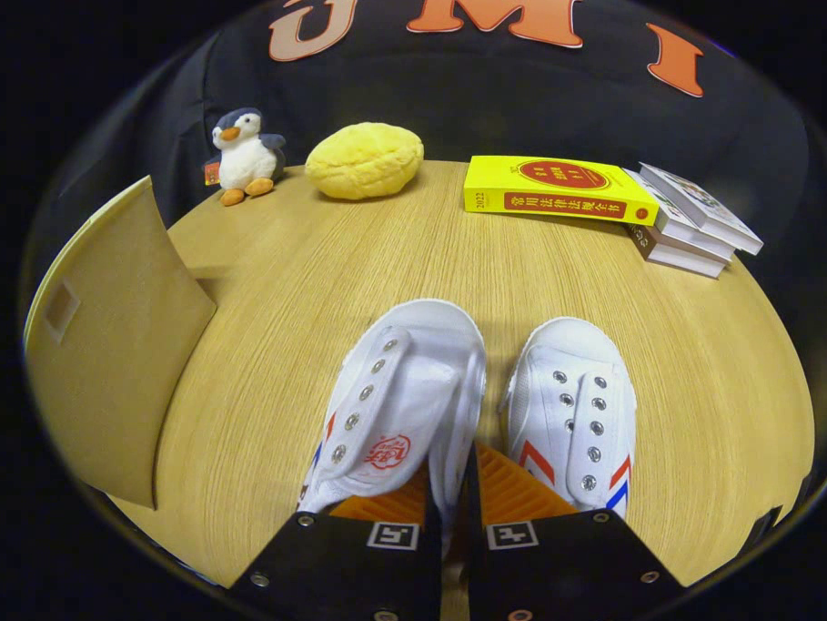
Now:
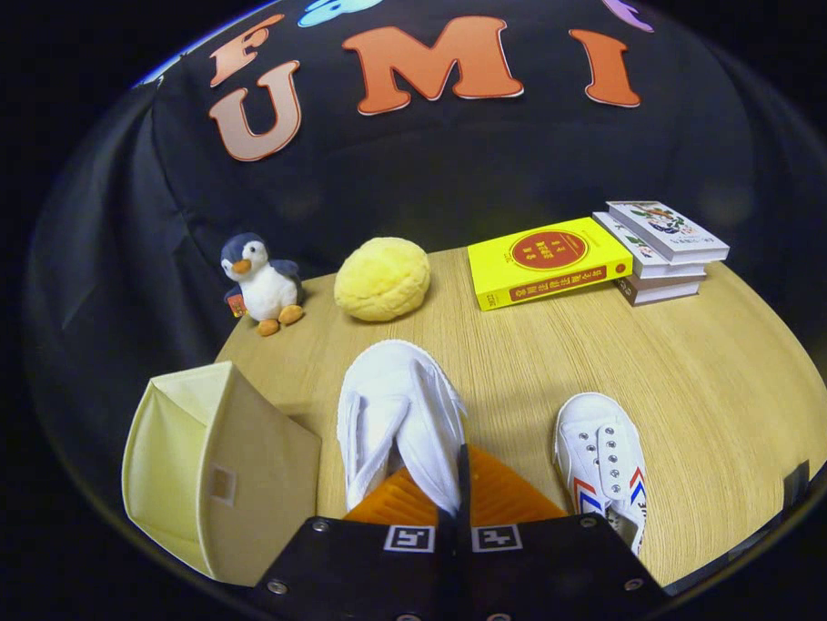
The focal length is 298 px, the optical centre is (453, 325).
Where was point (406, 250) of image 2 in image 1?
[400, 132]
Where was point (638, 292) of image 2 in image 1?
[655, 246]
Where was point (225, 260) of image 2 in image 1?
[217, 128]
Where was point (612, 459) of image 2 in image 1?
[596, 428]
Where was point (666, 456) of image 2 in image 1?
[657, 452]
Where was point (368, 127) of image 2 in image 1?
[409, 42]
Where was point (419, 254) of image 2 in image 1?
[414, 140]
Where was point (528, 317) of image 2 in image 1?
[518, 229]
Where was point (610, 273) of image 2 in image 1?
[629, 215]
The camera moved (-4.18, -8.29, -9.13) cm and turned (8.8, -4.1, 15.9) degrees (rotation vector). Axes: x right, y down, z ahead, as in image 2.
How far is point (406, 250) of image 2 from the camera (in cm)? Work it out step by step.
Match in image 1: (400, 132)
Lens distortion: too large to triangulate
Depth: about 45.5 cm
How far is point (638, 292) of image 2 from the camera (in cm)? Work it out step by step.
Match in image 1: (655, 246)
Lens distortion: too large to triangulate
Depth: about 39.3 cm
